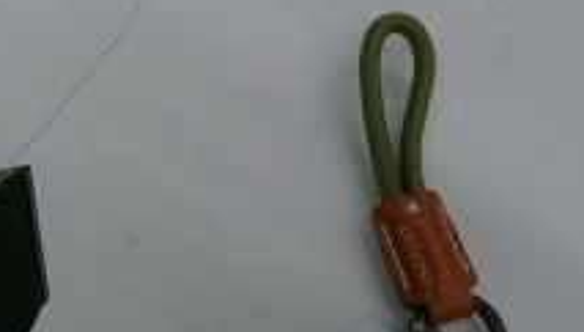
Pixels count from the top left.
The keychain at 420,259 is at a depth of 18 cm.
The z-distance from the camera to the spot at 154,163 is 20 cm.
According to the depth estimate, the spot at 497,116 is 22 cm from the camera.
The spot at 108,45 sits 23 cm from the camera.
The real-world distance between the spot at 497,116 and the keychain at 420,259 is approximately 7 cm.
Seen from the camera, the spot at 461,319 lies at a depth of 18 cm.
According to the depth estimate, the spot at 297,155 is 21 cm from the camera.
